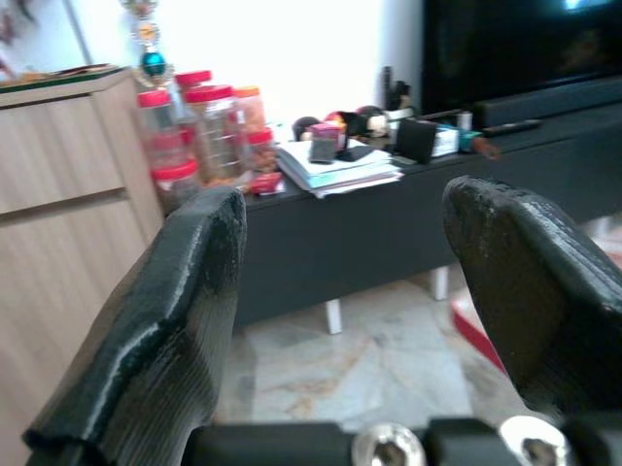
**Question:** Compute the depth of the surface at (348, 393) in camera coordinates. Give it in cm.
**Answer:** I'd estimate 108.5 cm.

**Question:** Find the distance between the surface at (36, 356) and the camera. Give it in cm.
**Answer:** Approximately 73.6 cm.

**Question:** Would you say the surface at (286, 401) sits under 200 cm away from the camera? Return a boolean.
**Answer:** true

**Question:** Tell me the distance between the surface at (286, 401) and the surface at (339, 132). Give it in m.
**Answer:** Looks like 0.740 m.

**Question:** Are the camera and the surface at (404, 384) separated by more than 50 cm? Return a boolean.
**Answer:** true

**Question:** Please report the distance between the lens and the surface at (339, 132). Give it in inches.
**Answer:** I'd estimate 39.1 in.

